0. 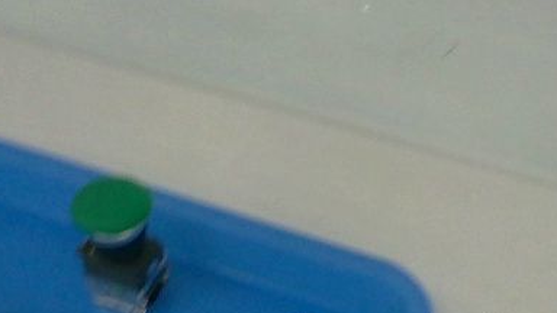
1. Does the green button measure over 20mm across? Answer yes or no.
Yes
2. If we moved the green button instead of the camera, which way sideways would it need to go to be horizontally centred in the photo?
Right
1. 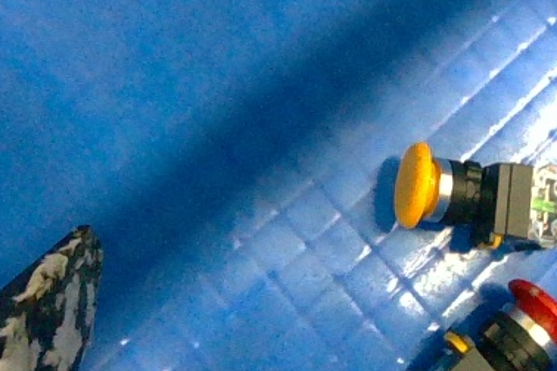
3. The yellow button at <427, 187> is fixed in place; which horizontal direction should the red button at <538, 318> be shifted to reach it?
Left
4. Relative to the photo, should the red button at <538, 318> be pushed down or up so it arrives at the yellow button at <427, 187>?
Up
